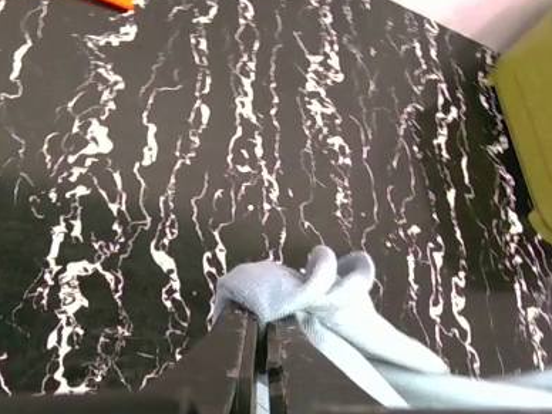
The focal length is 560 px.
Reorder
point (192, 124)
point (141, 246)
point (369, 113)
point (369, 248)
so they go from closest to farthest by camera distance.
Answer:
point (141, 246), point (192, 124), point (369, 248), point (369, 113)

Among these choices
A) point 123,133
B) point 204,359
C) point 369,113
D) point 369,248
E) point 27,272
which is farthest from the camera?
point 369,113

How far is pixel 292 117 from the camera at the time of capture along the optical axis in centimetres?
70.6

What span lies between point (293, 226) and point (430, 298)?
201 millimetres

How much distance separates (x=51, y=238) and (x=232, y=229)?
18.3cm

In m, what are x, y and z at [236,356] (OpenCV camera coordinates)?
(-0.007, 0.026, 0.096)

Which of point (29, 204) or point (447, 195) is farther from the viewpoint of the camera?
point (447, 195)

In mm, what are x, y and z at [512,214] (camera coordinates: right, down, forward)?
(358, 11, 838)

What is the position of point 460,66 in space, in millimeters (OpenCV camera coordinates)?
(307, -233, 936)

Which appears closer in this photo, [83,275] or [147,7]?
[83,275]

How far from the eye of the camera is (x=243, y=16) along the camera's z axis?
741 mm

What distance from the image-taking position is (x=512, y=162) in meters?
0.894

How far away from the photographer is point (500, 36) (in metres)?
0.986

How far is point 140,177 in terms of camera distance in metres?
0.568

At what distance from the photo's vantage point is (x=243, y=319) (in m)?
0.124

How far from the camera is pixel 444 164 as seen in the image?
0.810 meters

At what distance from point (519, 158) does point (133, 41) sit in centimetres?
60.6

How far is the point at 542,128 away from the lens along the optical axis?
832 millimetres

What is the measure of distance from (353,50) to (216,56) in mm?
231

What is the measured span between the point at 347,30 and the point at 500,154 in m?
0.311

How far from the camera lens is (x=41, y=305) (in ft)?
1.541

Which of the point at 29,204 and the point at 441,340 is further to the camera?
the point at 441,340

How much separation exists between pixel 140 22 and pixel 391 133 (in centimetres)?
36.2
